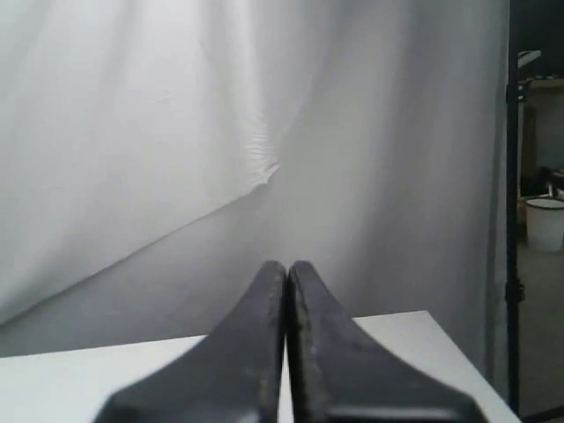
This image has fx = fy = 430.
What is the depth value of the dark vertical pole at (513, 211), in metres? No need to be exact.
about 0.83 m
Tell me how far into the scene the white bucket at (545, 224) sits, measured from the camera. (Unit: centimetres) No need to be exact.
about 249 cm
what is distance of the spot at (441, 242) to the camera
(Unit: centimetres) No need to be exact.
about 87 cm
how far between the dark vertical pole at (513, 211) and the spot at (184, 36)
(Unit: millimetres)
about 691 mm
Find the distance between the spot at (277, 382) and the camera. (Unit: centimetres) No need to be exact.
about 6 cm
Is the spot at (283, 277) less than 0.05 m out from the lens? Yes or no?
no
